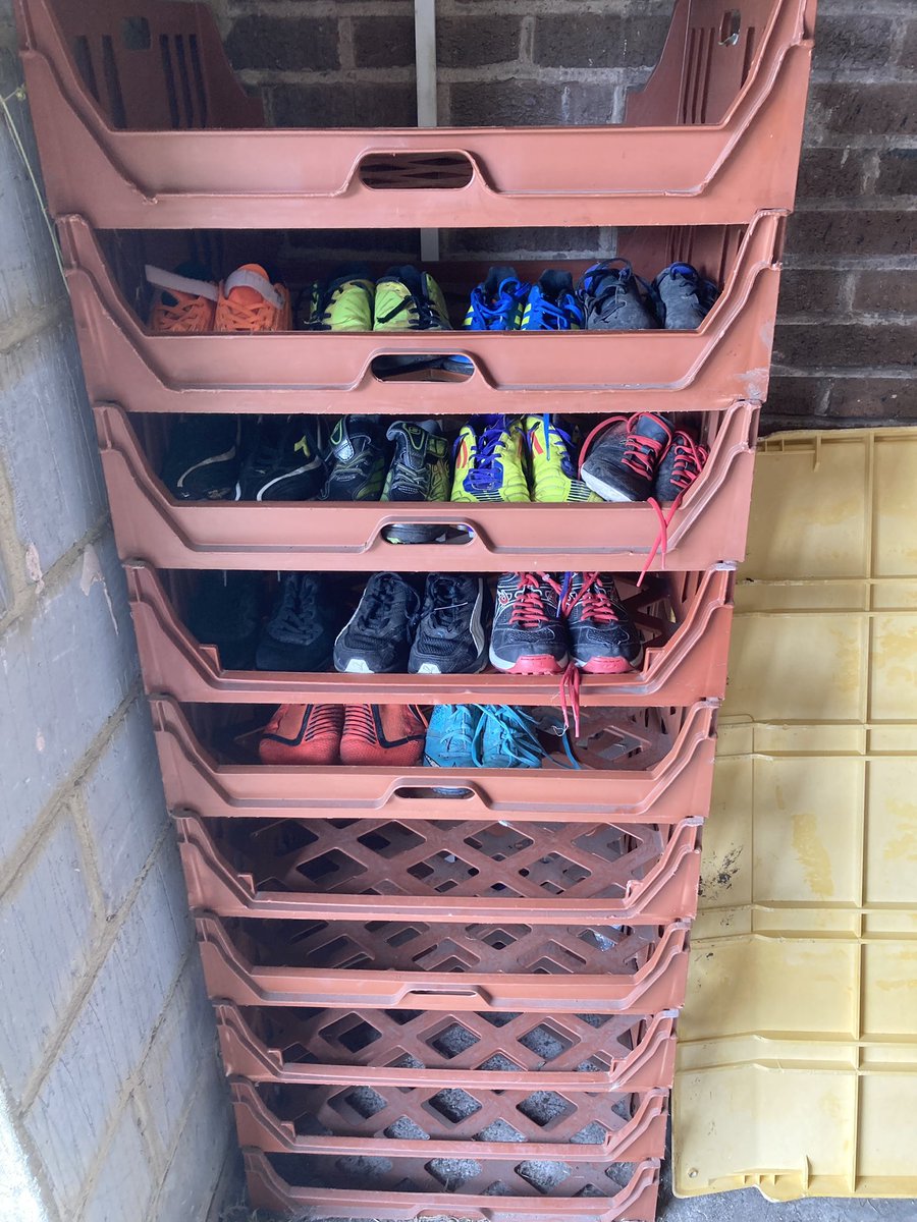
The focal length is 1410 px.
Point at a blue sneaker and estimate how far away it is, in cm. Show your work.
Pixel: (493, 310)
Opposite edges: (452, 372), (515, 271)
Apparent span = √((515 - 452)² + (372 - 271)²) = 119 px
True span ≈ 14.7 cm
Depth = focal length × true span / apparent span = 1410 × 14.7 / 119 = 174.2 cm
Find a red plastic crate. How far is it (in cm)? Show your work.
Pixel: (494, 353)
Opposite edges: (84, 358), (772, 329)
Apparent span = √((772 - 84)² + (358 - 329)²) = 689 px
True span ≈ 73.7 cm
Depth = focal length × true span / apparent span = 1410 × 73.7 / 689 = 150.8 cm
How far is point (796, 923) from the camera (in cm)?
209.1
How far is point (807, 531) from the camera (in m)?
2.018
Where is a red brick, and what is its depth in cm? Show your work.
Pixel: (344, 105)
Opposite edges: (273, 105), (416, 105)
Apparent span = 416 - 273 = 143 px
True span ≈ 19.8 cm
Depth = focal length × true span / apparent span = 1410 × 19.8 / 143 = 195.2 cm
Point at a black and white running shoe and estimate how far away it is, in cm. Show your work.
Pixel: (379, 628)
Opposite edges: (356, 673), (402, 576)
Apparent span = √((402 - 356)² + (673 - 576)²) = 107 px
True span ≈ 13.3 cm
Depth = focal length × true span / apparent span = 1410 × 13.3 / 107 = 175.3 cm
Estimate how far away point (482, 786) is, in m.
1.718
